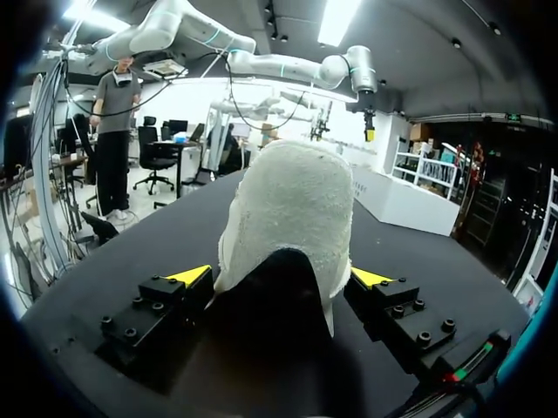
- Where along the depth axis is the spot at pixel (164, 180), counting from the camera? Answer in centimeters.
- 241.1 cm
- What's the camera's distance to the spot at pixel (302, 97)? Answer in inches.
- 55.8 in
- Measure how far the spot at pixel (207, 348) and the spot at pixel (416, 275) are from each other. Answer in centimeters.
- 25.3 cm
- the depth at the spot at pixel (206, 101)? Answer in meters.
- 4.190 m
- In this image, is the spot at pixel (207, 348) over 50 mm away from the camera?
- Yes
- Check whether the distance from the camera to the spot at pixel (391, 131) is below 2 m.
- No
